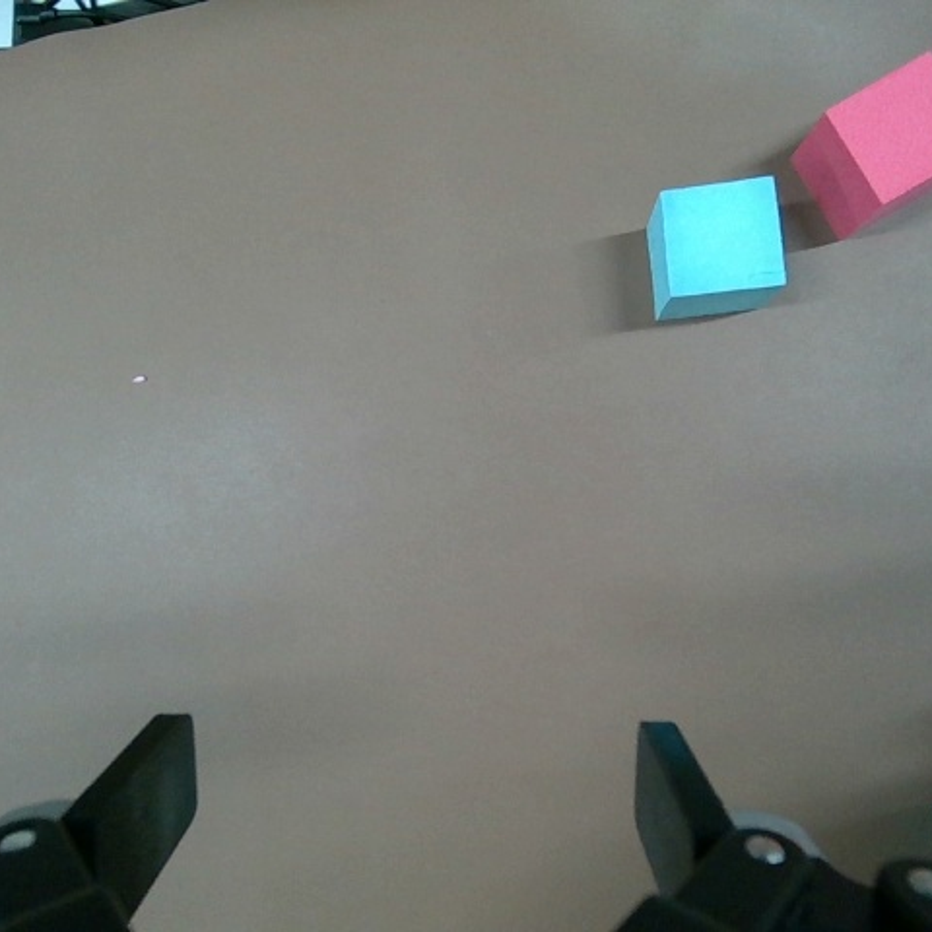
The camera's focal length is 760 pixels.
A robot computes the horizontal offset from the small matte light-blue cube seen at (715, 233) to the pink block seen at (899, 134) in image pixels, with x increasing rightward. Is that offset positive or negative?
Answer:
Positive
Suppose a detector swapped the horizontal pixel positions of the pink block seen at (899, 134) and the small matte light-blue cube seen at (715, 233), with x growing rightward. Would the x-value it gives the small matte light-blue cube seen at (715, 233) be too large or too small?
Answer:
Too large
